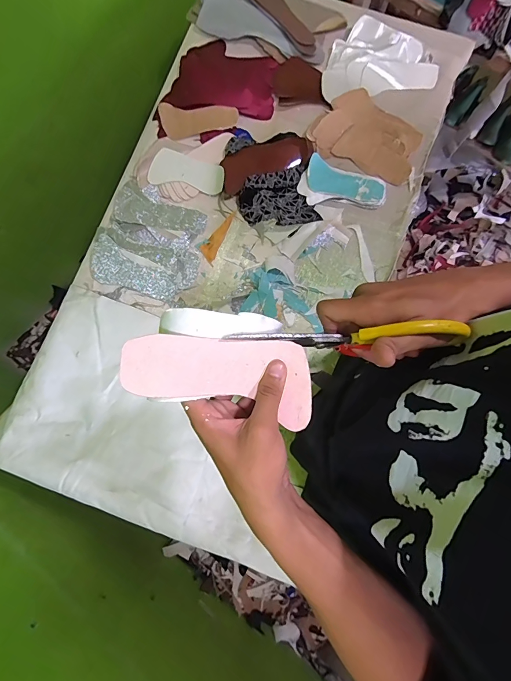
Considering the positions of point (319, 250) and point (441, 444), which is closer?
point (441, 444)

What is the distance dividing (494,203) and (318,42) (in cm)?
121.6

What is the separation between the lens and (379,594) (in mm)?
297

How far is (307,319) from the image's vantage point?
699mm

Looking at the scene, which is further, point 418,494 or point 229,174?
point 229,174

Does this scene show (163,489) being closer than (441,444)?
No

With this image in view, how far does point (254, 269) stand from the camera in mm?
711

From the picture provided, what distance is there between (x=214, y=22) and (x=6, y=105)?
1.809ft

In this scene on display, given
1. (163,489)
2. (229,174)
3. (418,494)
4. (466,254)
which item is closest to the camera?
(418,494)

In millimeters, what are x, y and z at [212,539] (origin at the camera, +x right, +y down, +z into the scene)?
(-77, 357, 627)

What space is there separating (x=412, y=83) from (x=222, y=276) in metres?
0.61

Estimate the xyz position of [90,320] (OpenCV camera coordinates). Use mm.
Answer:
(-325, -40, 685)

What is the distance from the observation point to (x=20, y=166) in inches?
38.41

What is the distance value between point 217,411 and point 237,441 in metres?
0.03

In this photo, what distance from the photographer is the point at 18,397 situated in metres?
0.66

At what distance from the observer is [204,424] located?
11.29 inches

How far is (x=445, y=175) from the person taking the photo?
1.57 metres

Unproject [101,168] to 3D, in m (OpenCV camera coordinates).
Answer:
(-0.524, -0.586, 1.184)

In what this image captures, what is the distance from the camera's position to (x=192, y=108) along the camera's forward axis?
2.454 ft

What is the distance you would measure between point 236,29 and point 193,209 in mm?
433

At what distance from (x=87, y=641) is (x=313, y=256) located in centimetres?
89.3

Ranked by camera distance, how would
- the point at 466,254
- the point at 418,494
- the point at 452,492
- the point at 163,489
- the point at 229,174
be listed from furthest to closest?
the point at 466,254, the point at 229,174, the point at 163,489, the point at 418,494, the point at 452,492

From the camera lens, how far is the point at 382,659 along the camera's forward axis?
28.0cm
